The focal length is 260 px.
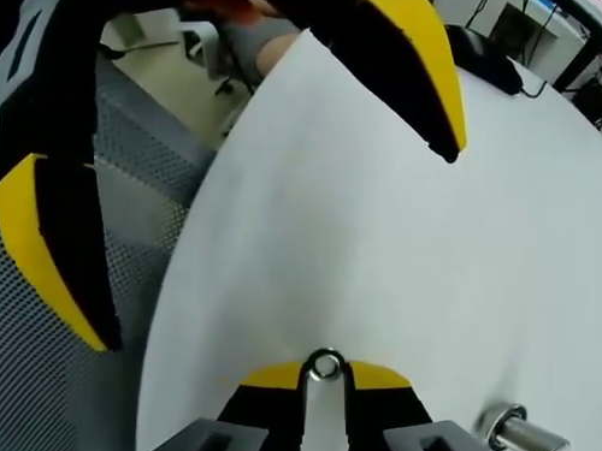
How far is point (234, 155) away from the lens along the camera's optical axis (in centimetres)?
15.7

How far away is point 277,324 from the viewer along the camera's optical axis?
124 millimetres

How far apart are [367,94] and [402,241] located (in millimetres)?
112

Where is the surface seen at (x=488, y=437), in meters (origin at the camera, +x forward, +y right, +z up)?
(0.077, 0.108, -0.120)

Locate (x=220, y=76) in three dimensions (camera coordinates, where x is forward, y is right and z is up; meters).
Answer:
(0.724, -0.271, 0.506)

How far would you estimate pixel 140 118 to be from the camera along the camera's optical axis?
110 millimetres

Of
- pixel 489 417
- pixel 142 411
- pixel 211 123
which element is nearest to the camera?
pixel 489 417

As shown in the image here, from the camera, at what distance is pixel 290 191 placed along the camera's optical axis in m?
0.146

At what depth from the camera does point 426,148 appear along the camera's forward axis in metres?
0.151

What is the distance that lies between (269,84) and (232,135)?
0.176 ft

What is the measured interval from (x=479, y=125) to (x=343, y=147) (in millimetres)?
119

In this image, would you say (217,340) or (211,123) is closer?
(217,340)

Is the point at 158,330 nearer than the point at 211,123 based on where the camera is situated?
Yes

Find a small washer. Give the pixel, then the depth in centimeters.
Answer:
(326, 366), 11.6 centimeters

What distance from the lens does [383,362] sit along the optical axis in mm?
114

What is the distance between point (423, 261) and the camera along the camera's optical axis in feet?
0.423

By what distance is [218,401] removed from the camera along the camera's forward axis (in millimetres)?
112

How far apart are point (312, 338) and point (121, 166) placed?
5.83 inches
